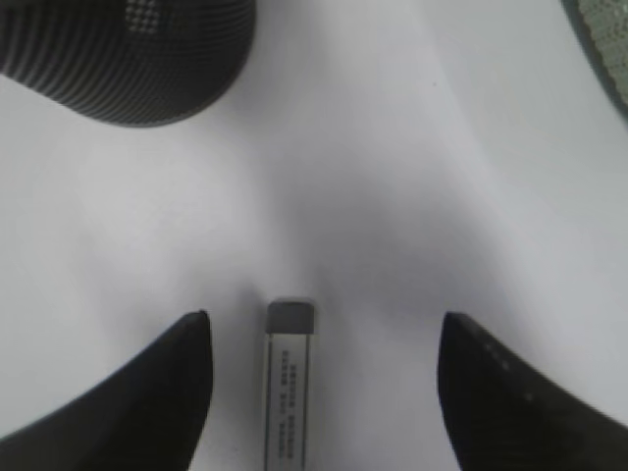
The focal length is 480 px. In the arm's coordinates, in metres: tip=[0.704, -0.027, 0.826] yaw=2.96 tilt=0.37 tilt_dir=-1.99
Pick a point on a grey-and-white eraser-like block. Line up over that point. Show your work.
Grey-and-white eraser-like block: at (290, 316)
Going straight down, the gripper lands at: (312, 325)
Gap right in the picture ≈ -0.008 m
Gap up in the picture ≈ 0.003 m
Picture right, in the arm's axes = (cos(yaw), sin(yaw)) = (cos(2.96), sin(2.96)) = (-0.984, 0.181)
Picture up, in the arm's axes = (-sin(yaw), cos(yaw)) = (-0.181, -0.984)
Move = gap right × picture right + gap up × picture up = -0.008 × (-0.984, 0.181) + 0.003 × (-0.181, -0.984) = (0.007, -0.004) m
New position = tip + move = (0.704, -0.027) + (0.007, -0.004) = (0.711, -0.031) m
Length of the move = √(0.007² + (-0.004)²) = 0.008 m
Lined up to begin with (within 0.02 m)? 0.008 < 0.02, so yes
